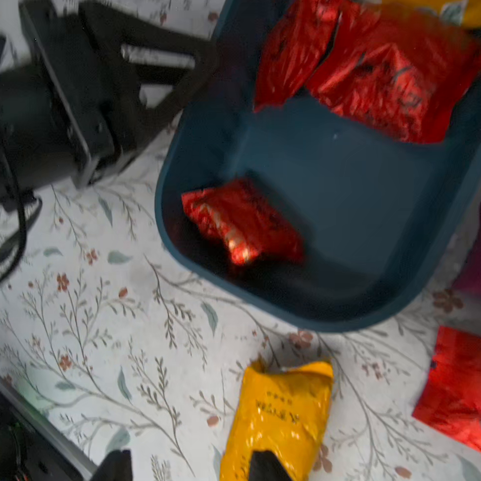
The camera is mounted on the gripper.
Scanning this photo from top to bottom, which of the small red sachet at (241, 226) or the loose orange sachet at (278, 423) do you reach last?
the loose orange sachet
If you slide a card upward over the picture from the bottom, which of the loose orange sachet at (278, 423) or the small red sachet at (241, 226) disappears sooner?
the loose orange sachet
